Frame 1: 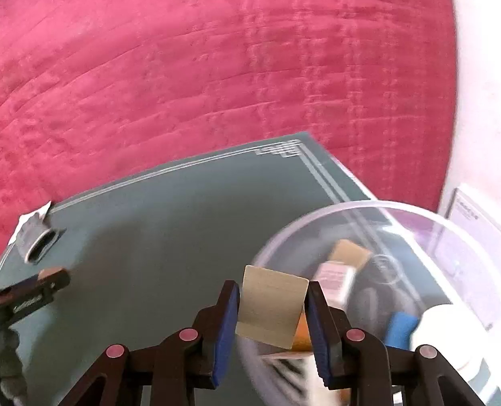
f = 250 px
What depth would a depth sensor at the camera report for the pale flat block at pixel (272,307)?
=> about 10.6 centimetres
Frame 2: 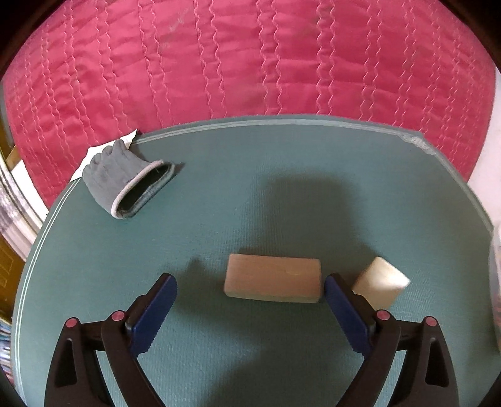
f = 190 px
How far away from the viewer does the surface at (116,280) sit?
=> about 13.0 centimetres
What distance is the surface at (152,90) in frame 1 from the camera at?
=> about 42.9 centimetres
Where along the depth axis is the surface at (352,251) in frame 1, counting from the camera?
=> about 21.1 centimetres
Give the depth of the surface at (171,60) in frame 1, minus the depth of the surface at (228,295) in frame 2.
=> 28.4 centimetres
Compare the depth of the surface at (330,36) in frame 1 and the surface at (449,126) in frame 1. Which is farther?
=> the surface at (449,126) in frame 1
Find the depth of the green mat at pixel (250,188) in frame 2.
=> about 18.9 centimetres
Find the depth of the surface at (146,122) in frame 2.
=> about 30.2 centimetres
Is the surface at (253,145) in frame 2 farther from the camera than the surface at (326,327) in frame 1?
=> yes
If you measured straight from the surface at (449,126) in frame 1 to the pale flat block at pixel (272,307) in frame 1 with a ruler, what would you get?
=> about 76.5 centimetres
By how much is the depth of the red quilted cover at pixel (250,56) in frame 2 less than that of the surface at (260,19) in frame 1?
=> 14.2 centimetres
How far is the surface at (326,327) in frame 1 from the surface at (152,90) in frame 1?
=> about 49.7 centimetres
